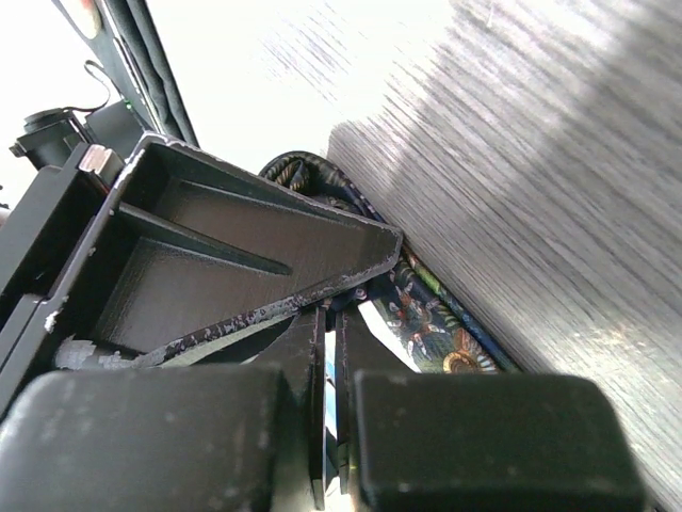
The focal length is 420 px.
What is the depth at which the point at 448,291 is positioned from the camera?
0.417ft

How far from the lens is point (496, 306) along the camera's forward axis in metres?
0.112

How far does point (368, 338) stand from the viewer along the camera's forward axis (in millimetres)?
101

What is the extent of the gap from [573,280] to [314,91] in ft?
0.299

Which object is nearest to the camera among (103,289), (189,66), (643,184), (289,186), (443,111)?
(643,184)

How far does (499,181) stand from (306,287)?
62 millimetres

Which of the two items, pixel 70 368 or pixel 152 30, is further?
pixel 152 30

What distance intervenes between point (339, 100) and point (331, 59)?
0.012 metres

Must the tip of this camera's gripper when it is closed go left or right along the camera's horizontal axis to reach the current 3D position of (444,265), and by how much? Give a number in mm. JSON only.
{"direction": "right", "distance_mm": 33}

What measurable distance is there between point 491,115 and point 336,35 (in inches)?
1.95

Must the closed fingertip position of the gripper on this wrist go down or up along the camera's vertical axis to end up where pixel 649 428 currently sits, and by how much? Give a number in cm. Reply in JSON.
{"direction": "down", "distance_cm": 1.9}

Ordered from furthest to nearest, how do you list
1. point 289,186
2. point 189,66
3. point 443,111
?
1. point 189,66
2. point 289,186
3. point 443,111

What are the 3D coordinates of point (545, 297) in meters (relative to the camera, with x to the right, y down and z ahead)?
(0.045, 0.009, 0.093)

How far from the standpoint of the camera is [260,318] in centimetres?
11.7

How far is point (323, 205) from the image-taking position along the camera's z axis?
0.429ft

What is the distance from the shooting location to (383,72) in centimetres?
9.7

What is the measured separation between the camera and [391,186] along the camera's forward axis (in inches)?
4.85

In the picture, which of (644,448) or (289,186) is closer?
(644,448)

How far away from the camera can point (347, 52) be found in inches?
4.11

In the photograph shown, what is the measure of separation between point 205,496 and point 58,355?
93 mm

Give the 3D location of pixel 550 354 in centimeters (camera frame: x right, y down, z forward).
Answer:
(5.2, 2.5, 10.3)

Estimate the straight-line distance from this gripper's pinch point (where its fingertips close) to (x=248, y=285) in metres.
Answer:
0.038

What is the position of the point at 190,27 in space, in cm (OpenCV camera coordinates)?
(-7.2, -10.8, 19.6)

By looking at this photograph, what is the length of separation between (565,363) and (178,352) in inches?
3.78

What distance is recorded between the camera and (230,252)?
122mm

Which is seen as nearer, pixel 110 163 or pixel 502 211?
pixel 502 211

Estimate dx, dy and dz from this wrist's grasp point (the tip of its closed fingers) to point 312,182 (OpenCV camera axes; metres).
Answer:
(-0.008, -0.044, 0.002)
